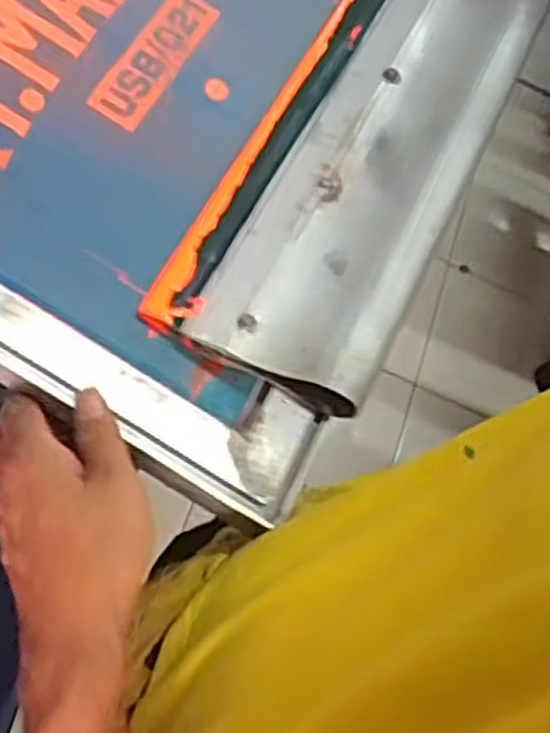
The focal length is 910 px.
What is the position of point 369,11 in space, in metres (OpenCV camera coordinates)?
(0.062, -0.235, 0.599)

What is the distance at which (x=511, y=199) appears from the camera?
1.847 metres

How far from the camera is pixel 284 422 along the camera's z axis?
0.467 meters

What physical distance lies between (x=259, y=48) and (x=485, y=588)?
0.403 meters

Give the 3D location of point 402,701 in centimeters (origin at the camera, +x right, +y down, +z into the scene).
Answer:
(4.0, 10.5, 29.4)

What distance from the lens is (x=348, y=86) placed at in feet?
1.844

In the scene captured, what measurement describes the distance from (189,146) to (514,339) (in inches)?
47.20

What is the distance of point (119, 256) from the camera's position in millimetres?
493

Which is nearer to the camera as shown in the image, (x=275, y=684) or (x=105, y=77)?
(x=275, y=684)

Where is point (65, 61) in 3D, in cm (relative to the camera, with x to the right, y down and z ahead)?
(-12.3, -18.0, 52.4)

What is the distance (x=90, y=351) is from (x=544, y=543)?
0.787 ft

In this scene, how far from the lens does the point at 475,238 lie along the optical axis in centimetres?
188.5

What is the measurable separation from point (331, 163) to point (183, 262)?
0.354 ft

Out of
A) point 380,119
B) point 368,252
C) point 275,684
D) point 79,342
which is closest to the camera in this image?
point 275,684

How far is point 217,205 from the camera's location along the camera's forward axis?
0.515m

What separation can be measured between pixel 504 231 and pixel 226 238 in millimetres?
1490

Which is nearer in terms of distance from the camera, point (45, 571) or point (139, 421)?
point (45, 571)

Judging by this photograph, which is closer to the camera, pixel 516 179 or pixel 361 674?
pixel 361 674

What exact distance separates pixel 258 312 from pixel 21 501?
0.525 ft

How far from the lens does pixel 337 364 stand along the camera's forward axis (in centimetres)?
45.5

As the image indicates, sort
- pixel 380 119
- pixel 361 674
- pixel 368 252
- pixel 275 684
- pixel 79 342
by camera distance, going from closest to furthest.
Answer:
pixel 361 674, pixel 275 684, pixel 79 342, pixel 368 252, pixel 380 119

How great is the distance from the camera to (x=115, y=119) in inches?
20.65

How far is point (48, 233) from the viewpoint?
1.584 feet
